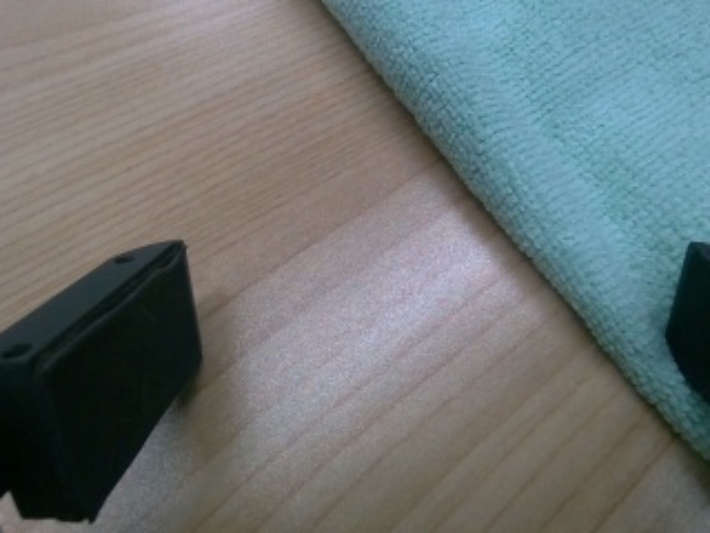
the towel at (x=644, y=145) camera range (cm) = 9.6
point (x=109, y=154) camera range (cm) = 11.9
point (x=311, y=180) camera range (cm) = 11.3
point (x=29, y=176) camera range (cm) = 11.8
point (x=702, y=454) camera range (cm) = 8.1
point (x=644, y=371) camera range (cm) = 8.1
